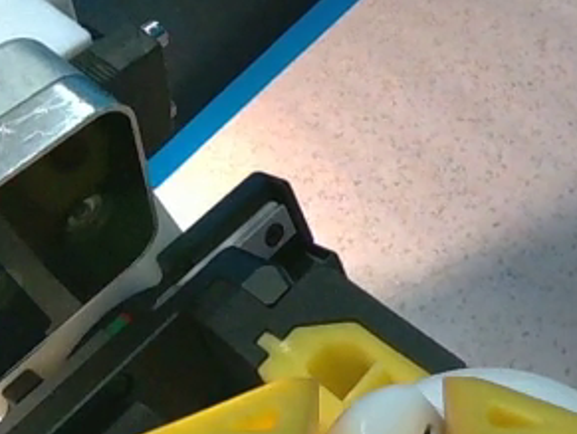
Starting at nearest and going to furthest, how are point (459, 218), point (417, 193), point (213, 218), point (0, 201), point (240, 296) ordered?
point (0, 201)
point (240, 296)
point (213, 218)
point (459, 218)
point (417, 193)

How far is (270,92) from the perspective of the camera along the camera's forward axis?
0.700 metres

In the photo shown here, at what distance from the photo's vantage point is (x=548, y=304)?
0.418 metres

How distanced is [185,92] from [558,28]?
0.382 meters

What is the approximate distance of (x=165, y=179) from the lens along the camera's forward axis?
0.728 m

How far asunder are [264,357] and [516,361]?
297 millimetres

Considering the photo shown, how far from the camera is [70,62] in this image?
131mm

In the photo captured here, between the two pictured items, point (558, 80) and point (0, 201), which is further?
point (558, 80)

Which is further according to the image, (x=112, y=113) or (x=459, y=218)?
(x=459, y=218)

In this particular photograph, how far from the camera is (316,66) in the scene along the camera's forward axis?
68.1 centimetres

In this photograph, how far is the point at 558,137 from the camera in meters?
0.476

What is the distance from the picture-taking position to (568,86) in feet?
1.617

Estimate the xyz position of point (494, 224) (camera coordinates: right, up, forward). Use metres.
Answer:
(0.126, -0.005, 0.469)

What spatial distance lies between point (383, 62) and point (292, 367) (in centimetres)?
51.0

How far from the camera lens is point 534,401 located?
0.082 m

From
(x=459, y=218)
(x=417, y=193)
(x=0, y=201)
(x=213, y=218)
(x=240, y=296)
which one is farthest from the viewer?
(x=417, y=193)

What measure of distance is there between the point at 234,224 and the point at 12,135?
0.078m

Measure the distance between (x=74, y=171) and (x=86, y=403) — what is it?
53 mm

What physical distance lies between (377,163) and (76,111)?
1.508 ft

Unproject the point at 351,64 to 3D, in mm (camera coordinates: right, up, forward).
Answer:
(54, 130, 651)

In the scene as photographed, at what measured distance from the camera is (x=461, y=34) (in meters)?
0.588

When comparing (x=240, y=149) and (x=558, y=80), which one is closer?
(x=558, y=80)

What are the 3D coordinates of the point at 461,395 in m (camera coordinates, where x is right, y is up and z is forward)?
(0.019, -0.019, 0.085)
